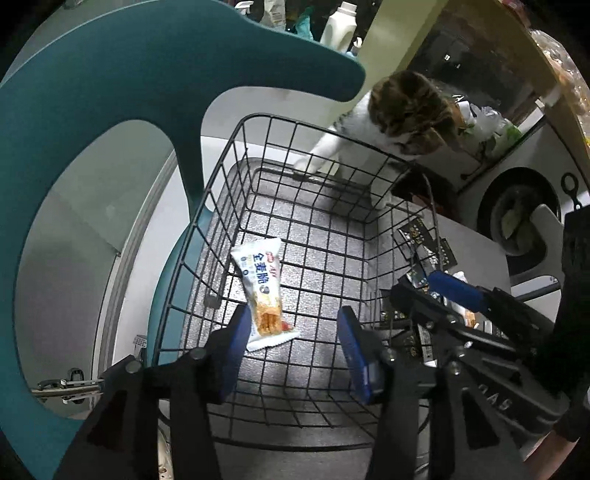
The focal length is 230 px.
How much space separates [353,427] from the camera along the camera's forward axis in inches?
8.14

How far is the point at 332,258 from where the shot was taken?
0.280 meters

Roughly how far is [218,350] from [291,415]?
18.5cm

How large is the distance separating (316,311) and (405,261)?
144 mm

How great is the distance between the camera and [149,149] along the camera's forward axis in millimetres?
697

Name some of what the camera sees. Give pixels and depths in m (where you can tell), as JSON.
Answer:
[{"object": "grey table", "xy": [476, 255], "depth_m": 0.325}, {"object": "cat", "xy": [402, 111]}, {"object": "wire basket", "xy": [295, 259]}]

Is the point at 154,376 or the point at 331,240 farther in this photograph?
the point at 331,240

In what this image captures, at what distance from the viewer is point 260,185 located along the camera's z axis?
0.313 m

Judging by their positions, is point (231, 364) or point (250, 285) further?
point (250, 285)

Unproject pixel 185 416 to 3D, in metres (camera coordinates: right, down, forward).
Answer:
(-0.031, 0.048, 0.047)

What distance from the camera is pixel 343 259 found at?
280 millimetres

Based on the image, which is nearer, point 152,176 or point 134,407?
point 134,407

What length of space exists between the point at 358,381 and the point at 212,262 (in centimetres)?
20.8

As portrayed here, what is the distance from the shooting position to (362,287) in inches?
10.50

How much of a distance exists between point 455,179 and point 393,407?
1.136 meters

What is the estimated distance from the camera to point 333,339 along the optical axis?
250 mm

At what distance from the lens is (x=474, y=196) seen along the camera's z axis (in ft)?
2.338

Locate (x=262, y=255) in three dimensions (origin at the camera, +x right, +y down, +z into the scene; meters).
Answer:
(-0.033, 0.006, 0.251)
